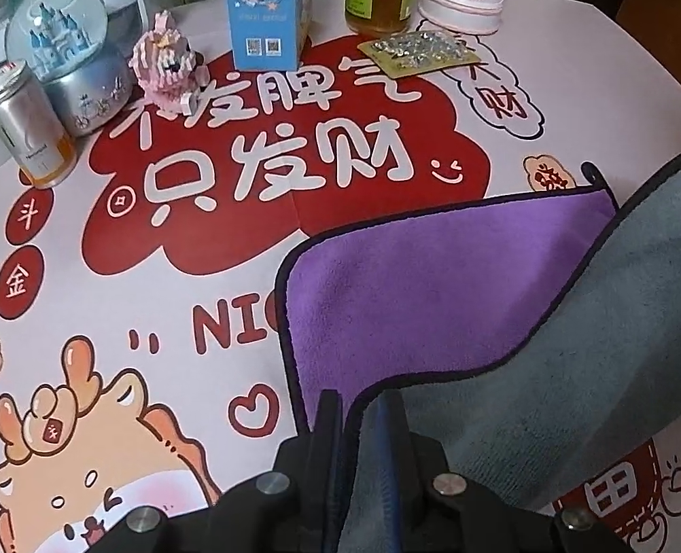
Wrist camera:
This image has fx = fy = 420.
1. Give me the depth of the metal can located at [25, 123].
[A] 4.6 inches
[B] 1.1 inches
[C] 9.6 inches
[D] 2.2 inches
C
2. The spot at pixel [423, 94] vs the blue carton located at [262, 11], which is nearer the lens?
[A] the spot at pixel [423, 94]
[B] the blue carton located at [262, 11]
B
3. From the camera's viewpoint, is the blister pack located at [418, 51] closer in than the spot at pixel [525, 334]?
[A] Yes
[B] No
B
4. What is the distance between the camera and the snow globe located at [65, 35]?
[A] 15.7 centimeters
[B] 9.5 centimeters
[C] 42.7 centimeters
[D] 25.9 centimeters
D
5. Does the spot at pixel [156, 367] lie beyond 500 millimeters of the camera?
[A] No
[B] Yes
A
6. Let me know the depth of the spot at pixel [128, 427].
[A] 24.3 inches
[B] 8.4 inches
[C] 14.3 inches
B
